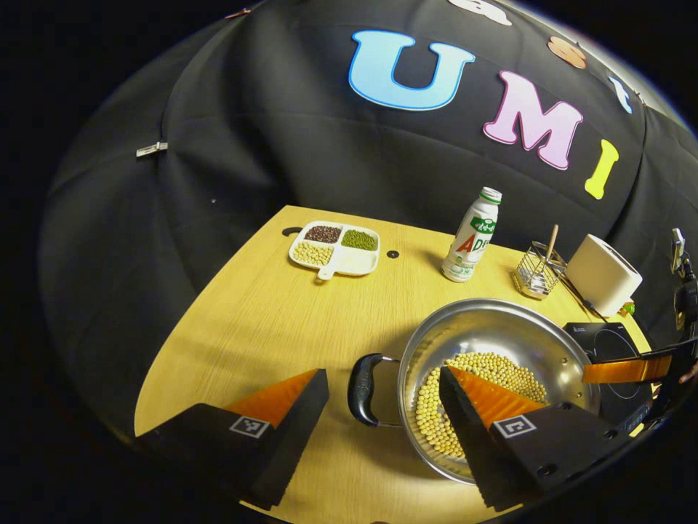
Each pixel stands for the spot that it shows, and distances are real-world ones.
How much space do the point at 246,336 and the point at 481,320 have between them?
31.6cm

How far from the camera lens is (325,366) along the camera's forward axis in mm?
255

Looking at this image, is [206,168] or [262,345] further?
[206,168]

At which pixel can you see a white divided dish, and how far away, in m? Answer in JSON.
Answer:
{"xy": [334, 247], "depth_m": 0.443}

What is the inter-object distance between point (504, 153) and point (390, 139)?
35.0 cm

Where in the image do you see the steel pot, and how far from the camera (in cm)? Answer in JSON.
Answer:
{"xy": [498, 331], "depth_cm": 26.7}

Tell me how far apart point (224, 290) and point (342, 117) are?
51.3cm

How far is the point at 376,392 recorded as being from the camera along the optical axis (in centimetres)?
22.8

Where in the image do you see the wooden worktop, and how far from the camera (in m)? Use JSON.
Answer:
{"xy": [265, 321], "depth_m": 0.301}

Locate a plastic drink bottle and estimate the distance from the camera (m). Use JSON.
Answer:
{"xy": [473, 233], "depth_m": 0.364}

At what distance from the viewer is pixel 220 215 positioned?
0.62 m

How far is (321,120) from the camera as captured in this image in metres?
0.48

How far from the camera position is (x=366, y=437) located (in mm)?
178

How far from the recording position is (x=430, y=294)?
0.39 m

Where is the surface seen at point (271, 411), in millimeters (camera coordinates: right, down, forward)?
(-43, 85, 91)

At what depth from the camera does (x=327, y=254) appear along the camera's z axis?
427mm

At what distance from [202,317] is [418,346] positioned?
0.30 meters

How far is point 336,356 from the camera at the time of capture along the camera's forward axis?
269mm

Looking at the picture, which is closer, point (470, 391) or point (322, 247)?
point (470, 391)

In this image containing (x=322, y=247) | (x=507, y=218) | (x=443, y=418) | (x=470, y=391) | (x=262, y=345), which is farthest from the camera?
(x=507, y=218)

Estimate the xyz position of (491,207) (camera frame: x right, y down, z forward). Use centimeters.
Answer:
(24.2, -10.9, 33.5)
